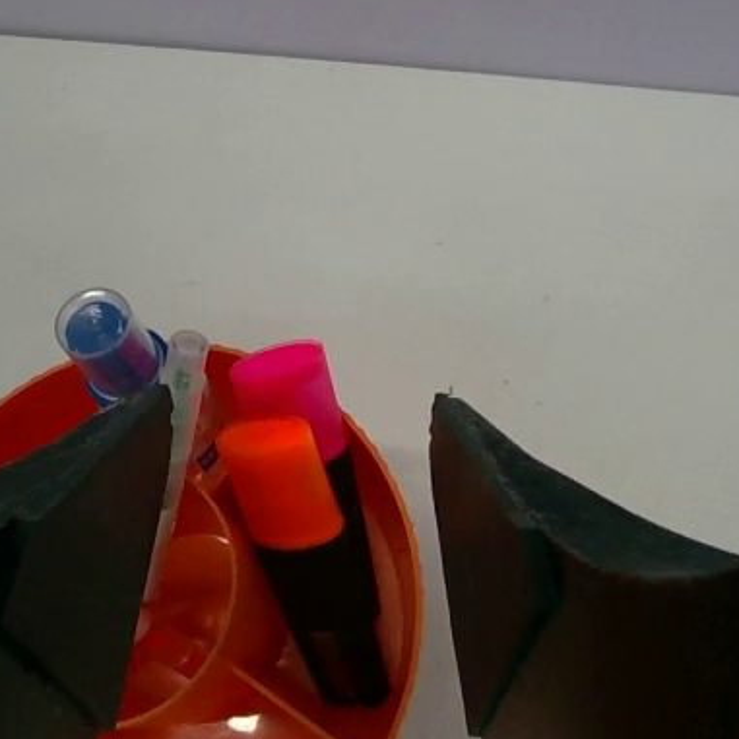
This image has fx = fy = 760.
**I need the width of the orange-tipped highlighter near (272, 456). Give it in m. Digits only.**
0.023

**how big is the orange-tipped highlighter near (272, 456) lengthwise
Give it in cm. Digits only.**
8.6

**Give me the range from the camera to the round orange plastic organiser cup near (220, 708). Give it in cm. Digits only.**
20.3

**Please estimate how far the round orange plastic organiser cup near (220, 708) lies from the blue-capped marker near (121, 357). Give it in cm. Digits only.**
10.2

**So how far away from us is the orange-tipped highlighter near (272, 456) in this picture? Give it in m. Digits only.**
0.195

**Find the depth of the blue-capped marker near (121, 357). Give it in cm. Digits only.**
17.3

